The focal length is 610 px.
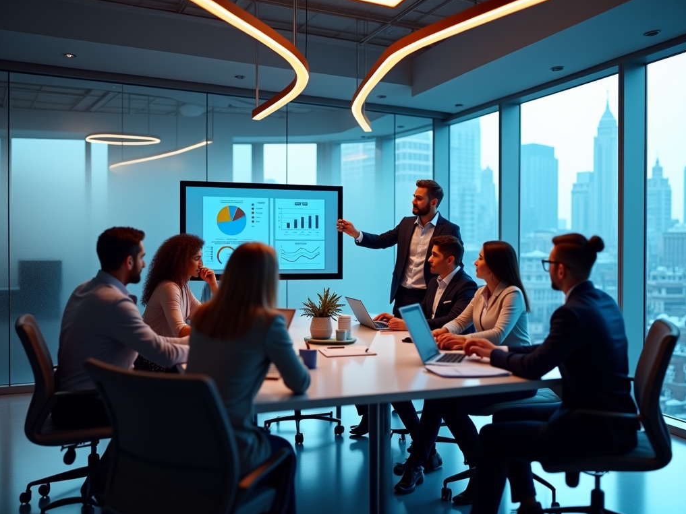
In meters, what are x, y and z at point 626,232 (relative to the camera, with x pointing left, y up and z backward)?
(-2.30, 0.20, -4.92)

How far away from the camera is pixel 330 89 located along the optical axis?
6294 millimetres

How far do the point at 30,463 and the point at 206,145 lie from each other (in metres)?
3.44

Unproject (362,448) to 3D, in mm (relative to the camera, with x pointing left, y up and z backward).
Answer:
(-131, -1287, -4081)

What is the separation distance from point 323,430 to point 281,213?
235 centimetres

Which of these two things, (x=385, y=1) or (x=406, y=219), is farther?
(x=406, y=219)

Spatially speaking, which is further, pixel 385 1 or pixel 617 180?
pixel 617 180

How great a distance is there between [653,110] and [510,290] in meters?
2.74

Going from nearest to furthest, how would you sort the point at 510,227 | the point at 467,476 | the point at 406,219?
the point at 467,476
the point at 406,219
the point at 510,227

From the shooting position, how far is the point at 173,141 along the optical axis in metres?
6.00

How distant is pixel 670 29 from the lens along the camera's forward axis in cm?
428

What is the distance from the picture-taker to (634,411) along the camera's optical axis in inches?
93.1

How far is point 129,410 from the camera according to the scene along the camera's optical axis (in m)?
1.84

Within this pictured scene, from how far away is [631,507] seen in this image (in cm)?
316

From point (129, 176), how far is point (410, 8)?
301 centimetres

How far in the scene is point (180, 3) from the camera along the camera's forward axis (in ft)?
16.5

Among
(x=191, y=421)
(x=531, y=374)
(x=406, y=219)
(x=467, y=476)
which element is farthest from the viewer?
(x=406, y=219)

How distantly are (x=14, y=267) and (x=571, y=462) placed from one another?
497 centimetres

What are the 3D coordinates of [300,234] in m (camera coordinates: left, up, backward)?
(0.42, 0.23, -6.06)

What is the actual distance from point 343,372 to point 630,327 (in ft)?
11.1

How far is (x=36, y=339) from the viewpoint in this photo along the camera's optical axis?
2.65 meters

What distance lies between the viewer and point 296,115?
21.3 ft

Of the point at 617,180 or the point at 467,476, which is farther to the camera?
the point at 617,180
